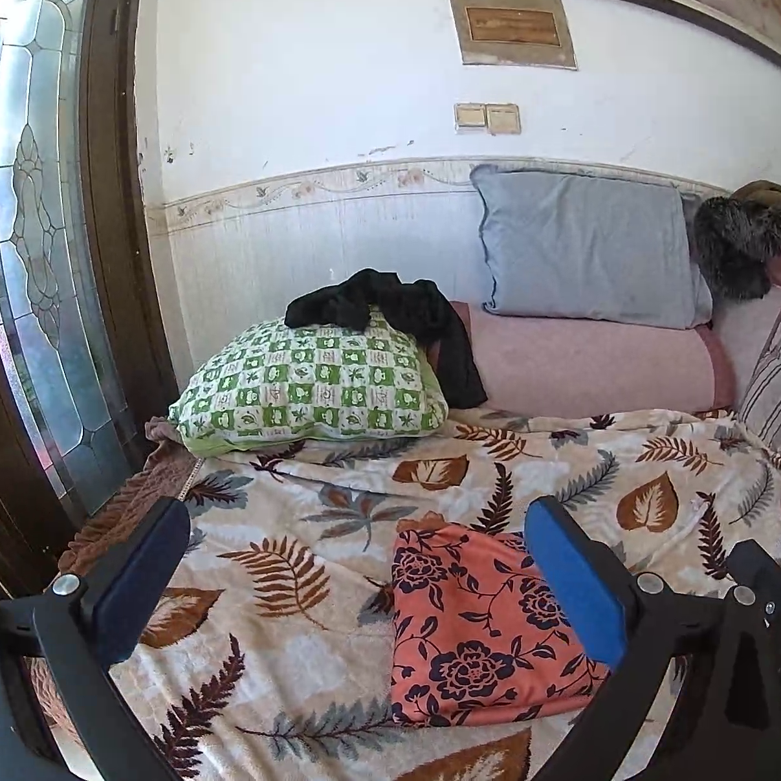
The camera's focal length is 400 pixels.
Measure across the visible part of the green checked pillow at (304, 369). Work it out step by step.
True size: about 21.9 cm
Edges: (300, 329), (311, 438)
Apparent size = sqrt((311 - 300)^2 + (438 - 329)^2) = 110 px
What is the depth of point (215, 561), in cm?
50.3
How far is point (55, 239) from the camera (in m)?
0.750
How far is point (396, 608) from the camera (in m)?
0.382
